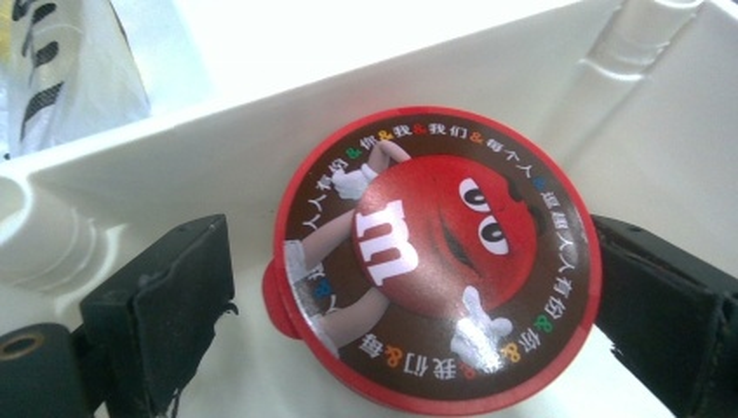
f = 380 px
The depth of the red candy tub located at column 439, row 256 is 7 centimeters.
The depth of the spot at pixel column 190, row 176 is 9 centimeters.
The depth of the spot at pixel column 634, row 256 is 7 centimeters.
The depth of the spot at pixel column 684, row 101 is 11 centimeters.
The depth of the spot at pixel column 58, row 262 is 8 centimeters.
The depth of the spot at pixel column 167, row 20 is 21 centimeters.
